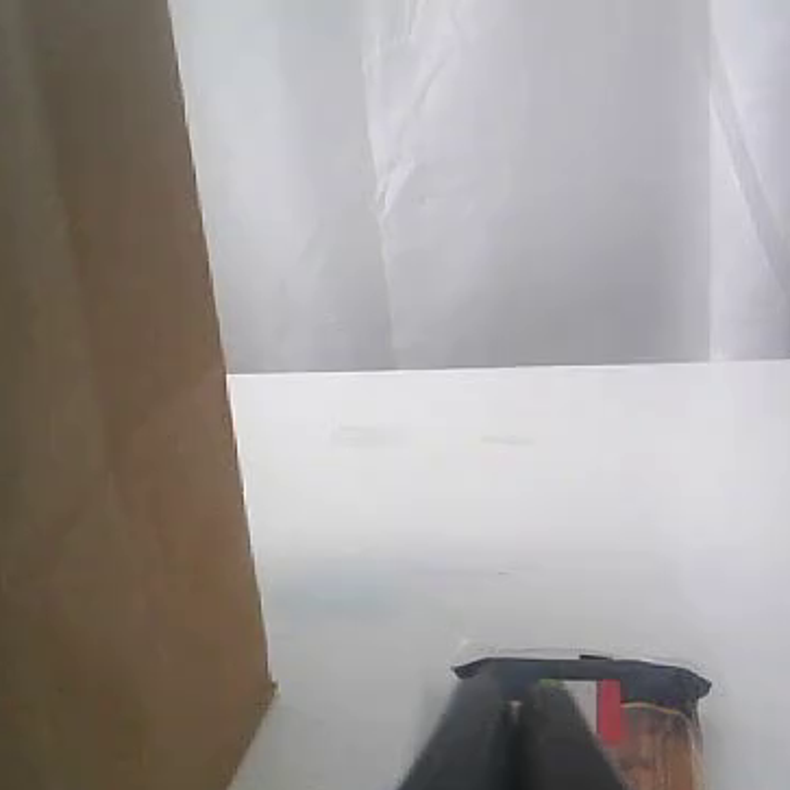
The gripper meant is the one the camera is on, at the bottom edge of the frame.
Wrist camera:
Is the bag located at <44, 675> within a radius of 10 inches around the gripper fingertips? Yep
